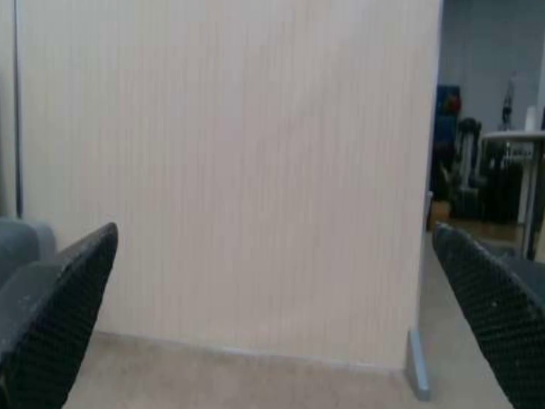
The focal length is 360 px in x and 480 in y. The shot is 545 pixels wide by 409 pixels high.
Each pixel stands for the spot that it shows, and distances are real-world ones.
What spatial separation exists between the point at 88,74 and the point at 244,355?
82.2 cm

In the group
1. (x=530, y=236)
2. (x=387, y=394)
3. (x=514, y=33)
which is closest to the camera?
(x=387, y=394)

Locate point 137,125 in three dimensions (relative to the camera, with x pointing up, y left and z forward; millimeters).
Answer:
(184, 418, 1102)

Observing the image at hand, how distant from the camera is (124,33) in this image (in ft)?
3.521

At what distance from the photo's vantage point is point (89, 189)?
44.80 inches

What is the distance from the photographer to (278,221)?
3.598 feet

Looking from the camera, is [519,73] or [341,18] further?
[519,73]

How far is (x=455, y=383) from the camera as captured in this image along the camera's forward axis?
1071 millimetres

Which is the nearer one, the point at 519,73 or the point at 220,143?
the point at 220,143

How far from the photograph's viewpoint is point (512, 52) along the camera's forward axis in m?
4.941

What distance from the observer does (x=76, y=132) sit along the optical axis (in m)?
1.122

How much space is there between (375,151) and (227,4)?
523 mm

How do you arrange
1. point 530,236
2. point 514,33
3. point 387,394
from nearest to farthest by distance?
1. point 387,394
2. point 530,236
3. point 514,33

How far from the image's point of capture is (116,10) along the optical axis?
3.504 feet

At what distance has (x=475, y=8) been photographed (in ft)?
15.870

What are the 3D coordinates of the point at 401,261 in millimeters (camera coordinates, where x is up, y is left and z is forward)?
(-124, -368, 1073)

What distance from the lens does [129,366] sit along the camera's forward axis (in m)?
0.996

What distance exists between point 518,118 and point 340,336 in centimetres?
503.4

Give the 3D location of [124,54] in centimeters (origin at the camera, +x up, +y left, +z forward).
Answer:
(34.2, 45.1, 108.1)

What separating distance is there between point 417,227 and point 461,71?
14.355 ft

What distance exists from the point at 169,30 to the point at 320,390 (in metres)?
0.879

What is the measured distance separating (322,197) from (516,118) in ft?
16.719

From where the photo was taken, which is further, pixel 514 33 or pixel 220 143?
pixel 514 33
